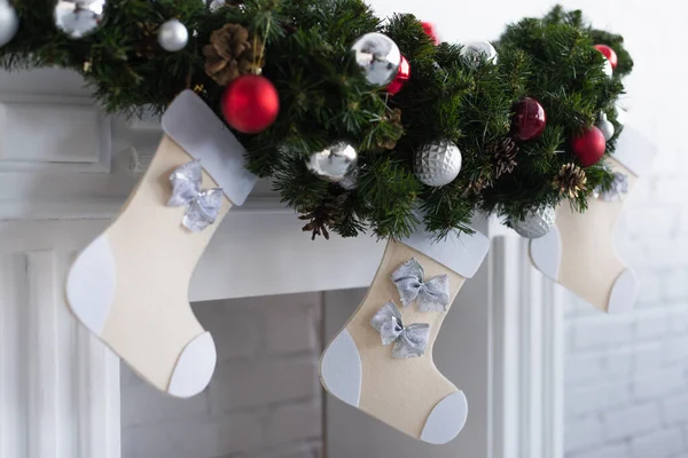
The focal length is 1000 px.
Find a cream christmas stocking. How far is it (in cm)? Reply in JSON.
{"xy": [163, 253], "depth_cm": 105.7}
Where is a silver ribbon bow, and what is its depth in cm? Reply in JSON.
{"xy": [194, 197], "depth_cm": 106.5}
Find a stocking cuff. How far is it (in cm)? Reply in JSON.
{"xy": [210, 144], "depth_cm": 107.7}
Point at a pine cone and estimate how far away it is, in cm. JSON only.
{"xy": [232, 54], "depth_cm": 101.6}
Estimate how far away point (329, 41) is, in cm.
105.2
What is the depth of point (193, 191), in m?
1.061
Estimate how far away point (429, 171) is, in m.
1.130
